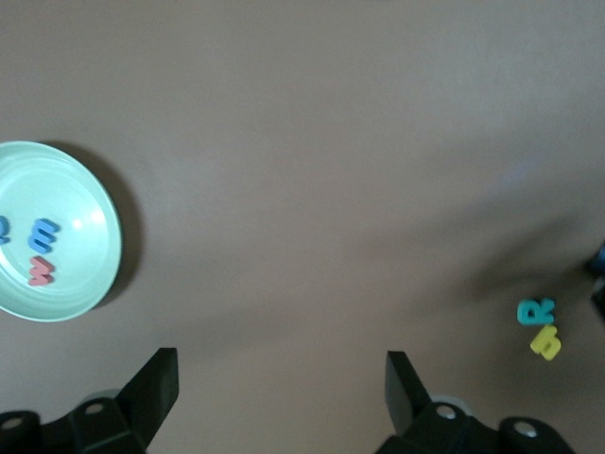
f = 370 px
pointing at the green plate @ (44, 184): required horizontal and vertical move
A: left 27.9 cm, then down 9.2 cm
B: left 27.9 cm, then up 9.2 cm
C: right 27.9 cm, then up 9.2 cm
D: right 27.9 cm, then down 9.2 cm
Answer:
B
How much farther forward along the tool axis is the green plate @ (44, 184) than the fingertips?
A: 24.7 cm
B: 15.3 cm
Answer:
A
